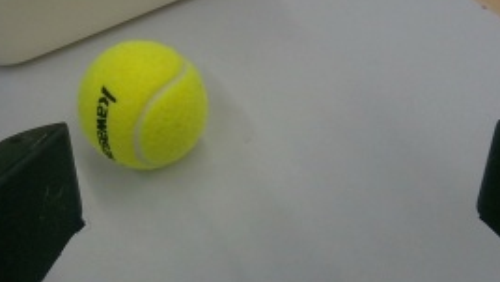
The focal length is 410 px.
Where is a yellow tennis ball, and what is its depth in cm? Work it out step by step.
Pixel: (144, 101)
Endpoints: (79, 105), (206, 105)
Span in the image = 206 − 79 = 127 px
Real span ≈ 6.2 cm
Distance = focal length × real span ÷ span in the image = 410 × 6.2 ÷ 127 = 20.0 cm
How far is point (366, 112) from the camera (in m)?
0.268
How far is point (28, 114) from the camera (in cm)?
25.2
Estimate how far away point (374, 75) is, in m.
0.288
